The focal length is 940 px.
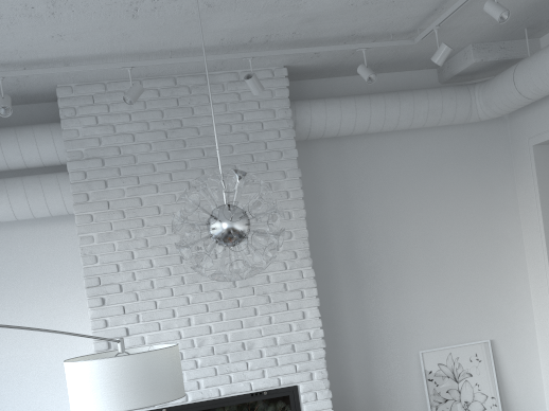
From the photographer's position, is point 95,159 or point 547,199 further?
point 547,199

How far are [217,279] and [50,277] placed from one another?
3.09m

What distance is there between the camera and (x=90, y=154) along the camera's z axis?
270 inches

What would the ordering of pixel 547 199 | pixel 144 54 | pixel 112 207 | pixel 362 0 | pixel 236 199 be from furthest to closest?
pixel 547 199, pixel 112 207, pixel 144 54, pixel 362 0, pixel 236 199

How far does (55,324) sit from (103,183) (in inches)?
48.6

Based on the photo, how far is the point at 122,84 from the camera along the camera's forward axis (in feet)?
22.8

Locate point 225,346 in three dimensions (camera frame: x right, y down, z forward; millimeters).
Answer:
(-359, 1036, 6878)

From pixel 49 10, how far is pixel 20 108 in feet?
7.81

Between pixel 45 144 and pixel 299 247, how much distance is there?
196 centimetres

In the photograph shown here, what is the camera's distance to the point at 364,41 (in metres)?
6.71

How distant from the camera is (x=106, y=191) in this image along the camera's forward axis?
6.87m

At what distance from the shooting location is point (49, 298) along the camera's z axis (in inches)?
287

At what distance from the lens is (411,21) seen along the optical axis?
20.7ft

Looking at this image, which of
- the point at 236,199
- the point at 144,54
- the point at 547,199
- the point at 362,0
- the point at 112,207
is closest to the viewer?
the point at 236,199

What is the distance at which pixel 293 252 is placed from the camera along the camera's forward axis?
277 inches

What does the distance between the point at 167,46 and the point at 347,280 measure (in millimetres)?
2546

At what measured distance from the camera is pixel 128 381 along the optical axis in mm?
3426

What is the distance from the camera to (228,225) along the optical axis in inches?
179

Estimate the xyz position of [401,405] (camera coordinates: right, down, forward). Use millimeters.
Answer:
(1048, 1657, 7655)

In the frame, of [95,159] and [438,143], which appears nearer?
[95,159]

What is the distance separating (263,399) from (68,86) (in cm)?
265

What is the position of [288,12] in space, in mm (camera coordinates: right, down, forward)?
(92, -1150, 5733)

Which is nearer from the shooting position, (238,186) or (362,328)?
(238,186)
